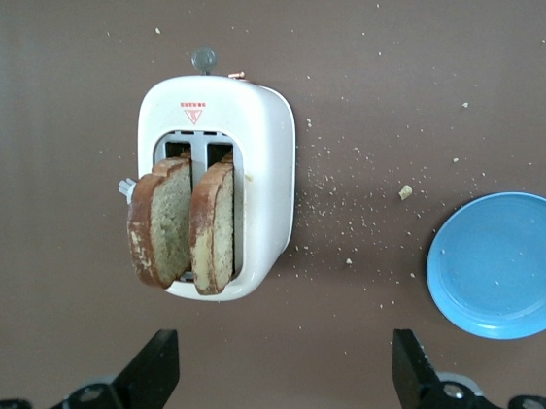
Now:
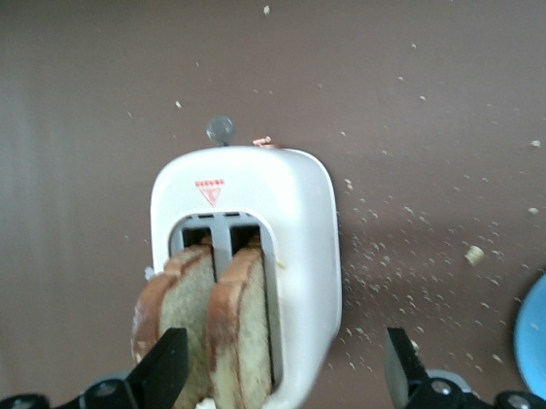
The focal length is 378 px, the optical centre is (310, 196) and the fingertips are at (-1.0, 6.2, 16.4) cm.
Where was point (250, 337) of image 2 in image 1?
[220, 230]
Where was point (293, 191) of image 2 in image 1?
[263, 120]
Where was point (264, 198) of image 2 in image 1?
[239, 123]
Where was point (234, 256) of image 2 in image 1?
[210, 168]
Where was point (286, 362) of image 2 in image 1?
[245, 256]
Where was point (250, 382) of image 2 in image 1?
[219, 262]
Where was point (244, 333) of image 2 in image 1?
[217, 225]
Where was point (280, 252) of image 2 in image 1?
[248, 168]
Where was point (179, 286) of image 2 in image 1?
[165, 185]
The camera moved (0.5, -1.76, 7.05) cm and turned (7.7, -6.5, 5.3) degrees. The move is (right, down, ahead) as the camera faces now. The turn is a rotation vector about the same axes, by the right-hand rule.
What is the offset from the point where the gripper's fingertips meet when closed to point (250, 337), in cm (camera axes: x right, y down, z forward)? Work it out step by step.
Match in image 1: (220, 230)
Lens distortion: small
With the camera's turn undone = (220, 230) rotated by (-7.7, 6.5, -5.3) degrees = (269, 287)
Parallax in y = 287 - 337 = -50 px
Pixels from centre = 287 - 196 = 91 px
Depth = (focal length × move down - pixels from centre × move ahead) / parallax = (378 × (-1.76) - 91 × 7.05) / (-50) = (-665.28 - 641.55) / (-50) = -1306.83 / (-50) = 26.1 cm
Right of the camera = (x - centre x) × depth / focal length = (250 - 310) × 26.1 / 378 = -4.1 cm
Down from the camera = (y - centre y) × depth / focal length = (337 - 196) × 26.1 / 378 = 9.7 cm
Offset = (right, down, depth) - fingertips = (-4.1, 9.7, 26.1) - (-1.0, 6.2, 16.4) = (-3.1, 3.5, 9.7) cm
Would the fingertips close on that exact spot? no
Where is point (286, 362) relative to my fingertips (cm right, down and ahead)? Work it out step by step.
Match in image 1: (245, 256)
Lens distortion: small
With the camera's turn undone = (245, 256) rotated by (-7.7, 6.5, -5.3) degrees = (295, 312)
Parallax in y = 312 - 362 = -50 px
Pixels from centre = 312 - 196 = 116 px
Depth = (focal length × move down - pixels from centre × move ahead) / parallax = (378 × (-1.76) - 116 × 7.05) / (-50) = (-665.28 - 817.8) / (-50) = -1483.08 / (-50) = 29.7 cm
Right of the camera = (x - centre x) × depth / focal length = (286 - 310) × 29.7 / 378 = -1.9 cm
Down from the camera = (y - centre y) × depth / focal length = (362 - 196) × 29.7 / 378 = 13.0 cm
Offset = (right, down, depth) - fingertips = (-1.9, 13.0, 29.7) - (-1.0, 6.2, 16.4) = (-0.9, 6.8, 13.3) cm
Would the fingertips close on that exact spot? no
